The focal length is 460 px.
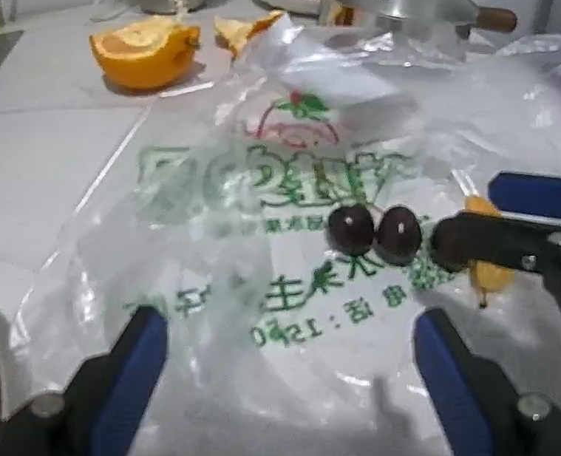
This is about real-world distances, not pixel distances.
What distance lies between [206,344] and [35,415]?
0.130m

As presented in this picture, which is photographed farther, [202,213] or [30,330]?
[202,213]

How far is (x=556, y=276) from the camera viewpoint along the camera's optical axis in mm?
123

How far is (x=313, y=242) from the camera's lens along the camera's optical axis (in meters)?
0.249

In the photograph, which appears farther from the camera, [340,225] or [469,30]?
[469,30]

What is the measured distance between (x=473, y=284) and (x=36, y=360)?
221 millimetres

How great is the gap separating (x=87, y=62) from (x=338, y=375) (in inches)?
14.96

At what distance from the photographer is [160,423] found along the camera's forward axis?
16.8 cm

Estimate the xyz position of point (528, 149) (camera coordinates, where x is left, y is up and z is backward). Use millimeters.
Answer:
(-150, 46, -242)

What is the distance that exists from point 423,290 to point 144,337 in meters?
0.165

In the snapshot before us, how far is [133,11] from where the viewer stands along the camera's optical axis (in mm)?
504

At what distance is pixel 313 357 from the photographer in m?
0.199

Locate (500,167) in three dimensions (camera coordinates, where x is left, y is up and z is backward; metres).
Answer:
(-0.136, 0.036, -0.255)

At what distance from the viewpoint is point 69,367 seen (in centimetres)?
17.6

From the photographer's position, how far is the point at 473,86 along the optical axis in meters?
0.227

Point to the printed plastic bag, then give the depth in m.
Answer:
(259, 228), 0.255 m

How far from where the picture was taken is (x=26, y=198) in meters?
0.262

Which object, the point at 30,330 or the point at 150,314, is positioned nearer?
the point at 150,314
